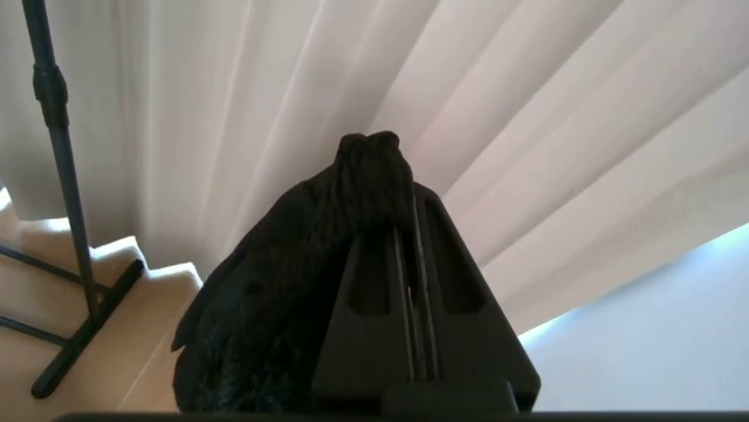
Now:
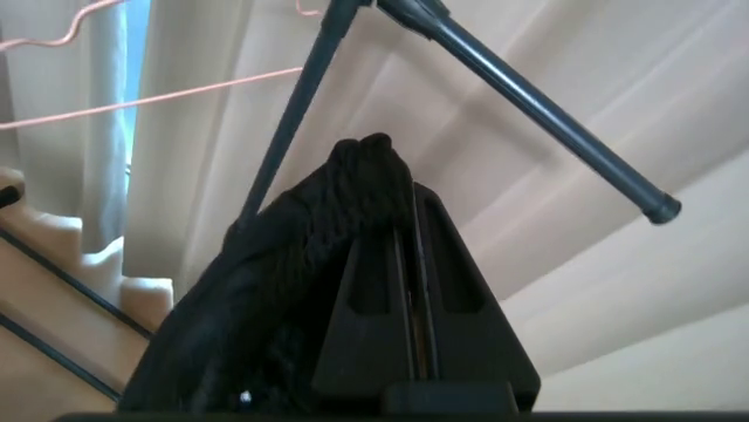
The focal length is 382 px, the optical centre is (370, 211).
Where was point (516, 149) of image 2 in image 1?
out of view
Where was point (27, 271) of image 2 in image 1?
out of view
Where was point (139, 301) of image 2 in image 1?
[49, 245]
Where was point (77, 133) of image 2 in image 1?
out of view
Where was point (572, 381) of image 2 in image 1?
[453, 205]
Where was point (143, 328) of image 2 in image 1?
[57, 269]
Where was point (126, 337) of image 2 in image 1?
[39, 279]
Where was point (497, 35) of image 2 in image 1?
out of view
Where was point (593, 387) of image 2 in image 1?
[472, 205]
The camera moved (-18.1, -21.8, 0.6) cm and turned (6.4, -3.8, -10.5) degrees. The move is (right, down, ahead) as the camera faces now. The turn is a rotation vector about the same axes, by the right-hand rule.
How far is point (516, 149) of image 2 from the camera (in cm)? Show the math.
In image 1: out of view, so can't triangulate
Depth ≈ 49.5 cm
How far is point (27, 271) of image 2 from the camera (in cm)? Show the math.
In image 1: out of view, so can't triangulate
Depth ≈ 106.6 cm
